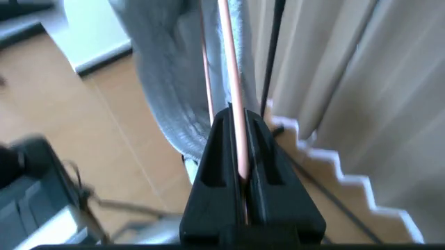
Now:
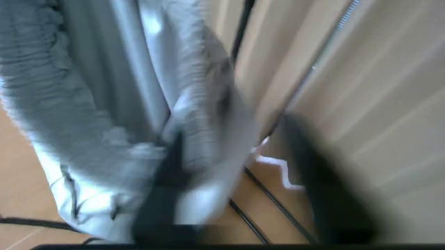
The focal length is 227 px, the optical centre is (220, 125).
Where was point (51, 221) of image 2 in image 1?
[133, 207]
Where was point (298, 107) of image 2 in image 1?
[344, 98]
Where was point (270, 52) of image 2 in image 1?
[308, 49]
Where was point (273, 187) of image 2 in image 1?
[326, 183]
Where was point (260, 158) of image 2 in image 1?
[311, 154]
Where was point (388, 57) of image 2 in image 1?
[432, 37]
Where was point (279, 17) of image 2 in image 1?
[313, 16]
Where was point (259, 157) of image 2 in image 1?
[309, 153]
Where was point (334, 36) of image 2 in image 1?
[370, 25]
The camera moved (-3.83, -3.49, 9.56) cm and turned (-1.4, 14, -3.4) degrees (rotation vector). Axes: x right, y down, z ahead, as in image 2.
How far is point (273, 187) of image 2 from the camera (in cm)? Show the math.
In image 1: (326, 183)
Lens distortion: small
With the camera's turn undone = (326, 183) rotated by (1.4, -14, 3.4) degrees = (261, 177)
Shift in x = 261 - 273 = -12 px
Pixels from centre = 261 - 220 = 41 px
Depth = (focal length * move right - pixels from centre * move ahead) / shift = (227 * (-3.83) - 41 * 9.56) / (-12) = (-869.41 - 391.96) / (-12) = -1261.37 / (-12) = 105.1 cm
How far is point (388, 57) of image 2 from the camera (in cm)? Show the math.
In image 1: (432, 37)
Lens distortion: small
With the camera's turn undone = (432, 37) rotated by (1.4, -14, 3.4) degrees = (351, 55)
Shift in x = 351 - 388 = -37 px
Pixels from centre = 351 - 220 = 131 px
Depth = (focal length * move right - pixels from centre * move ahead) / shift = (227 * (-3.83) - 131 * 9.56) / (-37) = (-869.41 - 1252.36) / (-37) = -2121.77 / (-37) = 57.3 cm
